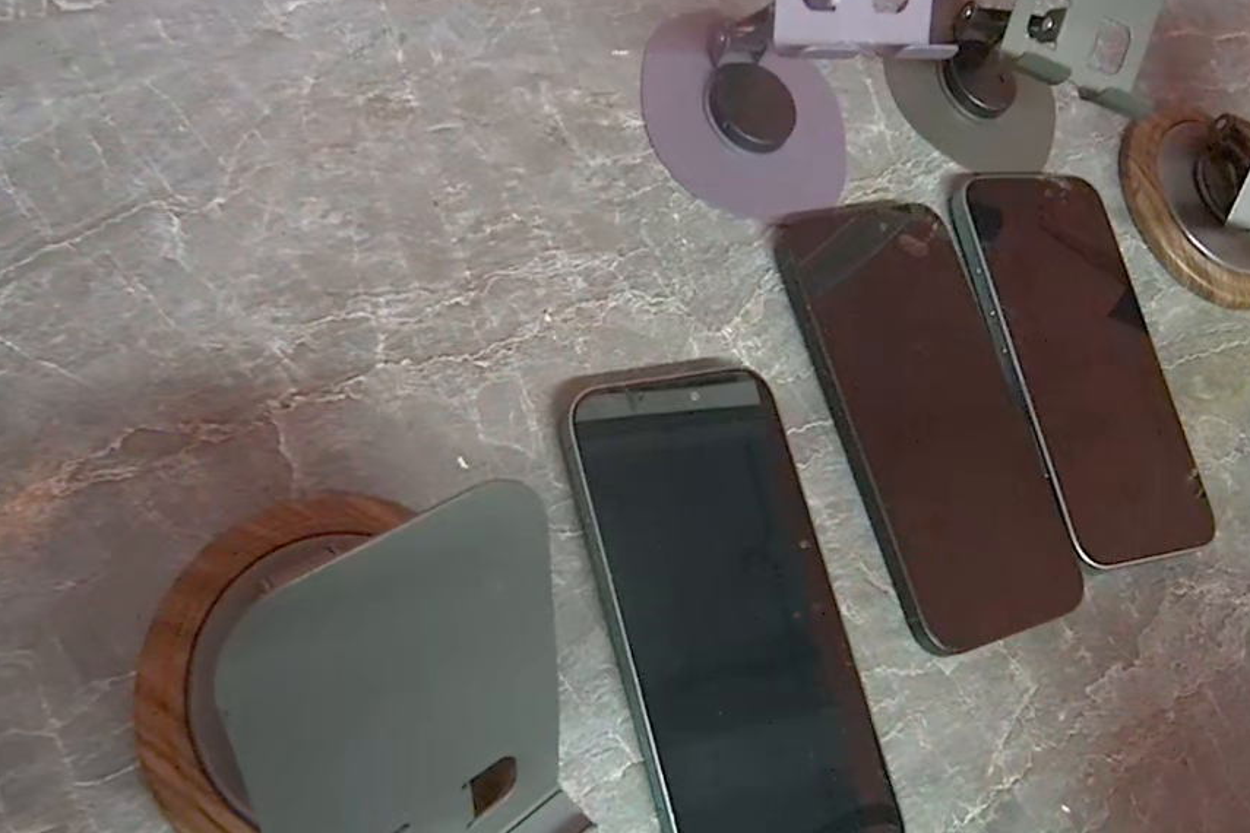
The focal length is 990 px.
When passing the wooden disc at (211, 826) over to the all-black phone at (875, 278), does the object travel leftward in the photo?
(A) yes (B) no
(B)
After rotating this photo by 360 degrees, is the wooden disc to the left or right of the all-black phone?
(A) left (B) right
(A)
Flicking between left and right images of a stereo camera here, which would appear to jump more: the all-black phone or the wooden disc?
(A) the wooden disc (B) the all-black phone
(A)
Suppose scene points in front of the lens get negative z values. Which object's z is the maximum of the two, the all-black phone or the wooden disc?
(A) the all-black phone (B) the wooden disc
(B)
